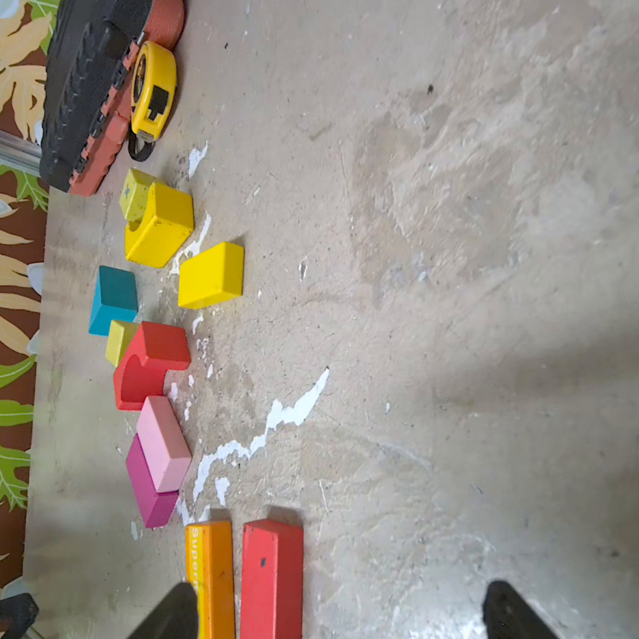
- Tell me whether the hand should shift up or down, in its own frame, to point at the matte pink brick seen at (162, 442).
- Down.
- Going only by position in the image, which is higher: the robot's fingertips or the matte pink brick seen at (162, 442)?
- The matte pink brick seen at (162, 442).
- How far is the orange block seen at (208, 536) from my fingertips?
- About 153 millimeters.
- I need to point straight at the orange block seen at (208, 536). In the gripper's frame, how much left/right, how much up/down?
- Left 68 millimeters; down 91 millimeters.
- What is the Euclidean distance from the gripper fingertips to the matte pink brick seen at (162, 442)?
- About 214 millimeters.
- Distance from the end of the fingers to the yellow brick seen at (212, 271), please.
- About 200 millimeters.
